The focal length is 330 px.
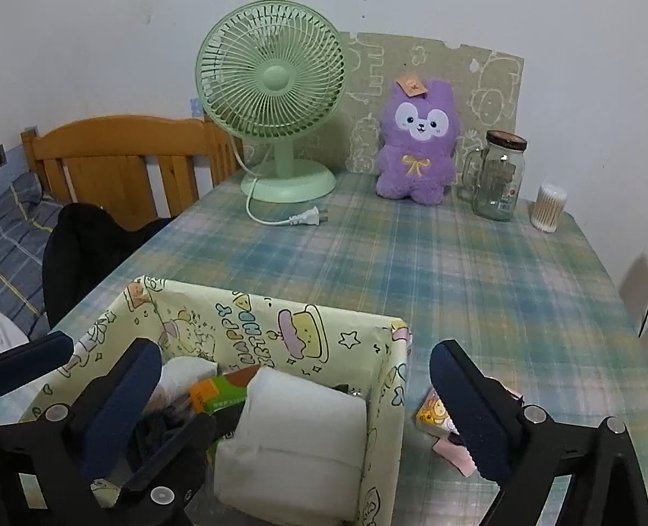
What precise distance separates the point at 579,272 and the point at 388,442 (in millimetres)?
450

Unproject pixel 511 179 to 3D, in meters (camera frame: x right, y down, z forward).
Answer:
(0.305, -0.129, 0.467)

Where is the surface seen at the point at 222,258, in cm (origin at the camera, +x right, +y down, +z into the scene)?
(-13.0, -0.5, 41.4)

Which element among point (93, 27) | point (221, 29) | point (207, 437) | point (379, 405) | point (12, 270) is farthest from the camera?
point (12, 270)

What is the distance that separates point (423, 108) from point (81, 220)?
808mm

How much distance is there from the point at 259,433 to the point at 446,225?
43.5 cm

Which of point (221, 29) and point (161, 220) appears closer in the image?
point (221, 29)

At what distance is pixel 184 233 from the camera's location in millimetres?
461

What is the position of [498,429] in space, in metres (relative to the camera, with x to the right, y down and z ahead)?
(0.045, 0.043, 0.069)

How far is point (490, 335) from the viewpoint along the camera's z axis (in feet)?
1.032

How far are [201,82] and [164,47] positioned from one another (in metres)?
0.354

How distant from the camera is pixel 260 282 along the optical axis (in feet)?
1.249

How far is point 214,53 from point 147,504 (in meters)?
0.471

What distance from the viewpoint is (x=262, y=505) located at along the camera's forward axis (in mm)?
123

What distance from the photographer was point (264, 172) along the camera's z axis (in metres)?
0.599

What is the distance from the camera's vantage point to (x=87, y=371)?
6.56 inches

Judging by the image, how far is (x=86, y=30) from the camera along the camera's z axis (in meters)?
0.564

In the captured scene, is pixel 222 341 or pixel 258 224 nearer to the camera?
pixel 222 341

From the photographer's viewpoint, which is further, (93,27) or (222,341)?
(93,27)

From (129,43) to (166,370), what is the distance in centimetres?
79.2

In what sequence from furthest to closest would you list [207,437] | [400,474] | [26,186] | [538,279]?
[26,186] → [538,279] → [400,474] → [207,437]

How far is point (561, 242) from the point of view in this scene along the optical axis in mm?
467

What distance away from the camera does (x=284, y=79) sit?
390mm
